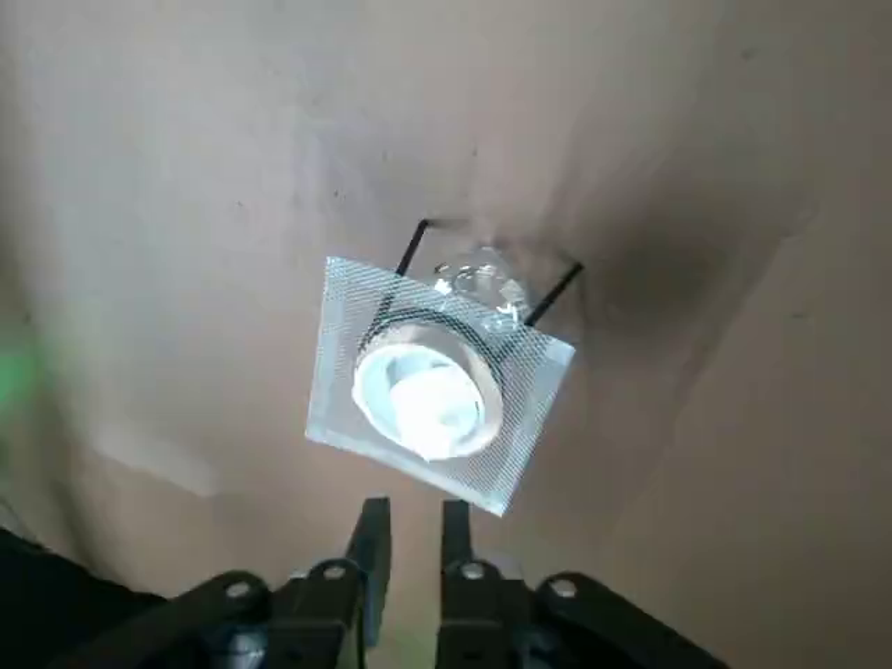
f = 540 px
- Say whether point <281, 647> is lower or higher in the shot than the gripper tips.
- lower
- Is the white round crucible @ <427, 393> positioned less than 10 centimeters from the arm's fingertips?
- no
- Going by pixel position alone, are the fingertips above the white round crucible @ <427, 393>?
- no
